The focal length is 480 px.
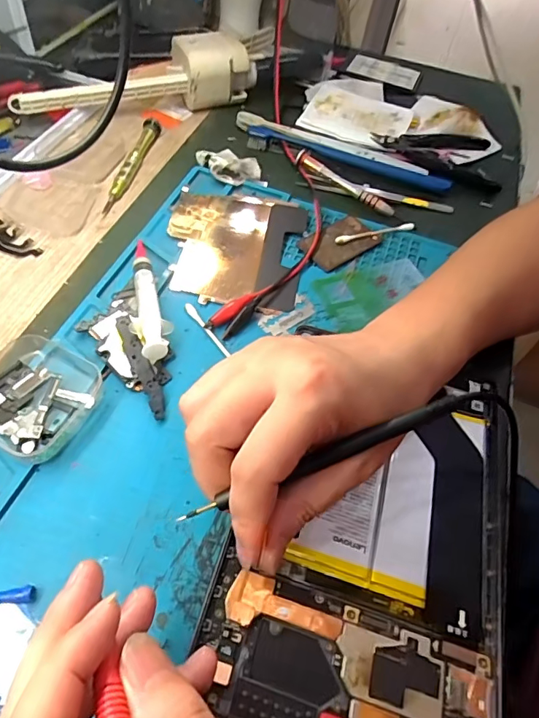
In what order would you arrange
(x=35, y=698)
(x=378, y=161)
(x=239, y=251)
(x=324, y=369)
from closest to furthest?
(x=35, y=698), (x=324, y=369), (x=239, y=251), (x=378, y=161)

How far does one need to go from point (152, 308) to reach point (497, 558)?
230mm

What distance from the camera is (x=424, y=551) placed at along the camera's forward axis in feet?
0.793

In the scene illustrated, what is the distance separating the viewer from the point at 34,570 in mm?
219

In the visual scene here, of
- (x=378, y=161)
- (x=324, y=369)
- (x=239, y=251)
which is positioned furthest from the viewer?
(x=378, y=161)

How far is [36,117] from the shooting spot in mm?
420

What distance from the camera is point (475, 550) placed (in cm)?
24.5

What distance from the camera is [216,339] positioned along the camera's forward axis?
0.304 m

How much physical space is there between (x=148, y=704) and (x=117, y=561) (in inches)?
3.57

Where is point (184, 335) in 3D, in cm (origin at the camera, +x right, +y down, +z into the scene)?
(-5.5, -1.5, 30.5)

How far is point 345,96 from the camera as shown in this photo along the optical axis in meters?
0.476

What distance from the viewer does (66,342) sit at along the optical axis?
0.286m

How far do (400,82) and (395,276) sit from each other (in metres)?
0.301

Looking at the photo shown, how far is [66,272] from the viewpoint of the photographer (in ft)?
1.077

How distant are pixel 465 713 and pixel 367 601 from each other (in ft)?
0.173

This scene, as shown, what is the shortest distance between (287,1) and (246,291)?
1.446ft

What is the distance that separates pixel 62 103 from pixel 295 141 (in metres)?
0.213

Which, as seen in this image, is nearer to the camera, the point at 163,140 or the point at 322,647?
the point at 322,647

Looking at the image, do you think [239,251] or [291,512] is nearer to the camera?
[291,512]

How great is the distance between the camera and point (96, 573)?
17.5 cm

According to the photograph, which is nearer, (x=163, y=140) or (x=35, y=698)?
(x=35, y=698)

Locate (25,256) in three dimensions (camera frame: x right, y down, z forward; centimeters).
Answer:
(-17.6, -7.4, 33.2)

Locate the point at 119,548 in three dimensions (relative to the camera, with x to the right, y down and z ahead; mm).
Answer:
(-73, 91, 230)
